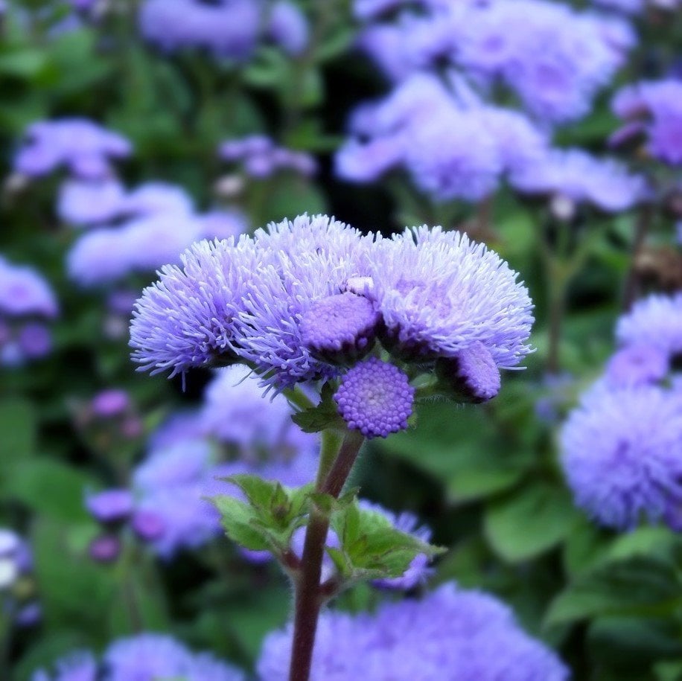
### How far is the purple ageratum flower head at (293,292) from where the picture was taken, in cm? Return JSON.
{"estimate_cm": 11.8}

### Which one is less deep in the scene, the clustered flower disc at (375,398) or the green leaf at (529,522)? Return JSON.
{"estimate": "clustered flower disc"}

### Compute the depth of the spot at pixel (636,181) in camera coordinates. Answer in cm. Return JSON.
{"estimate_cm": 22.7}

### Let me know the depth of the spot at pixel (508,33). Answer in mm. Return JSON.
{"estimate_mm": 246}

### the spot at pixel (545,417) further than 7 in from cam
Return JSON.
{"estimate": true}

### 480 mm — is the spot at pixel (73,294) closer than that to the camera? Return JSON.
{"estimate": true}

